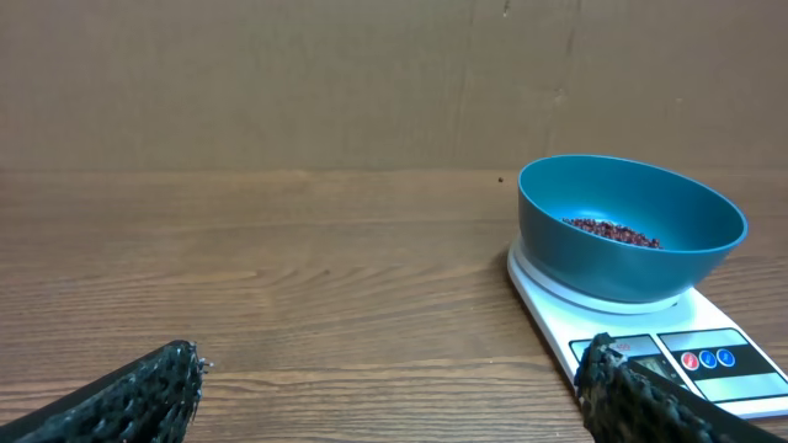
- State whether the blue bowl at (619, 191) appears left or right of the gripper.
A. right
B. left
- A.
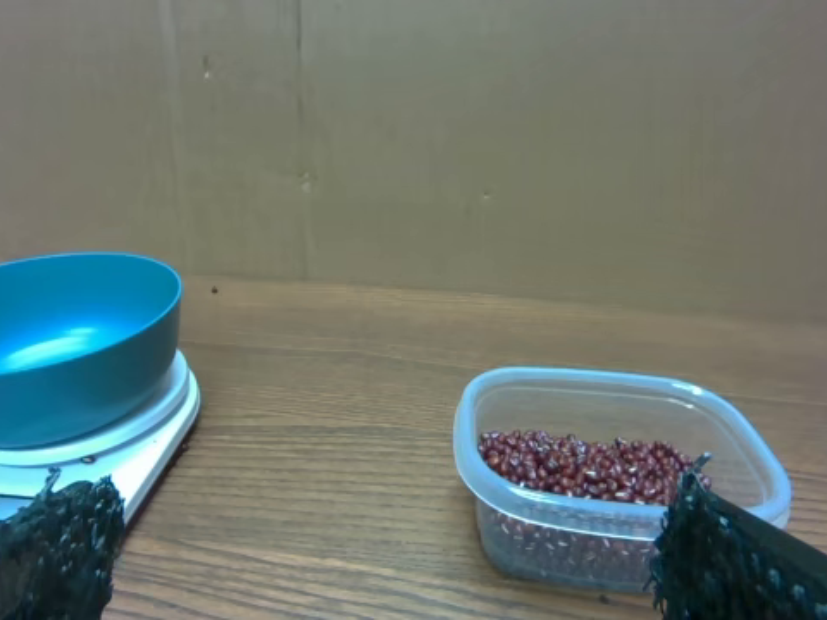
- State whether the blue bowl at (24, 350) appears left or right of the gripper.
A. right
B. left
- B.
